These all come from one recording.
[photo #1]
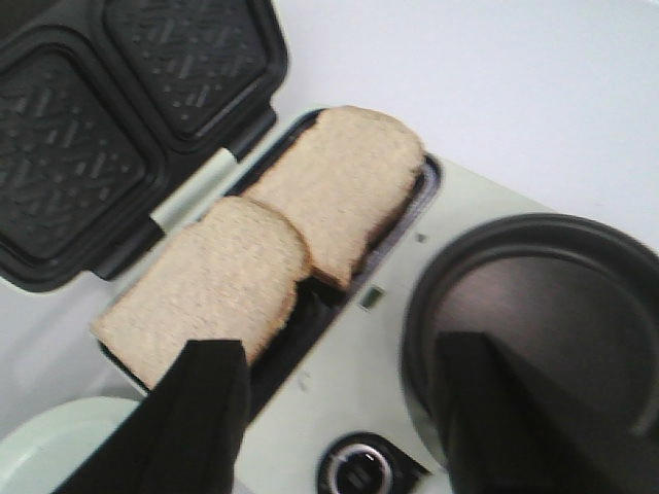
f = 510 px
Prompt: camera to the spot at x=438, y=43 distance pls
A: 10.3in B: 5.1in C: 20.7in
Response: C

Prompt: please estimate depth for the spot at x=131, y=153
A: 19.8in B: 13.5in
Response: B

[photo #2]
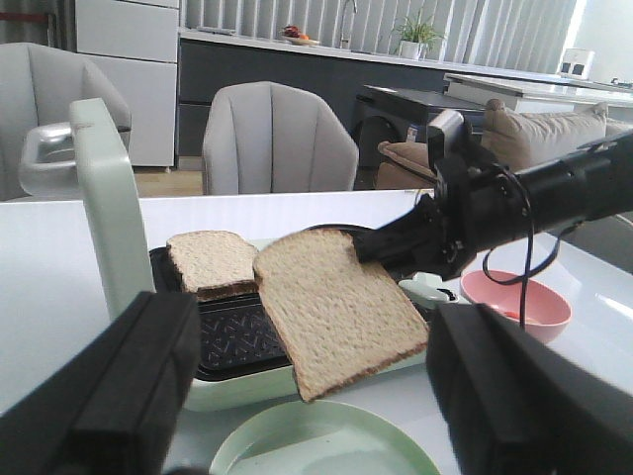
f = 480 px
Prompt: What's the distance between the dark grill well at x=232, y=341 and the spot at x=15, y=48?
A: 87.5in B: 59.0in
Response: B

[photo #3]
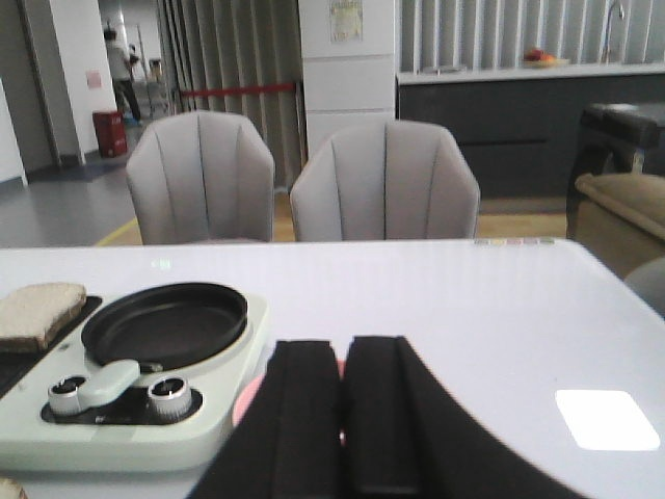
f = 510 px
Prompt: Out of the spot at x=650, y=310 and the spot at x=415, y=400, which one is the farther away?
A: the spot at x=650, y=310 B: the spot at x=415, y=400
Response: A

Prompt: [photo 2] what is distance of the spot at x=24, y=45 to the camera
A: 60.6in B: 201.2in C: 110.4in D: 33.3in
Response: A

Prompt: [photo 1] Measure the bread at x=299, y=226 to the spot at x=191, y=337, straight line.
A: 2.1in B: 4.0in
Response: B

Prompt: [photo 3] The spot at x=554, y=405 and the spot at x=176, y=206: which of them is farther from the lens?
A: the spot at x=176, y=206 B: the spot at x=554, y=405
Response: A

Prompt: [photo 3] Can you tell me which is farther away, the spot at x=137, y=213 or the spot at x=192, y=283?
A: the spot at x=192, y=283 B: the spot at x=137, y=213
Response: B

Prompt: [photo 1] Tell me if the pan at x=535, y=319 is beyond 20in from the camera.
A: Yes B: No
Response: B

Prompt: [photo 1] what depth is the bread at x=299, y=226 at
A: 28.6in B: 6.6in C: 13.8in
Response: C

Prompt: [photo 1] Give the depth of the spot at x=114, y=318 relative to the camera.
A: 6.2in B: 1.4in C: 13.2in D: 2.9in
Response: C

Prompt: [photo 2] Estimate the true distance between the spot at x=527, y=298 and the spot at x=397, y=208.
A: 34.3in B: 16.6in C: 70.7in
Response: B

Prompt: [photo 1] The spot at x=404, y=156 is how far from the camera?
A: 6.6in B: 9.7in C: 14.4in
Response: C

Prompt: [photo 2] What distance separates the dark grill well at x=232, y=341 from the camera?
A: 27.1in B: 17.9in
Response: B

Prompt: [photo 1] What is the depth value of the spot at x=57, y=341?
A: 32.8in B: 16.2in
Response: B

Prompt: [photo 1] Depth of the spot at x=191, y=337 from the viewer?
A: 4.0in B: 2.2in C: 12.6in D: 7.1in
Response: C

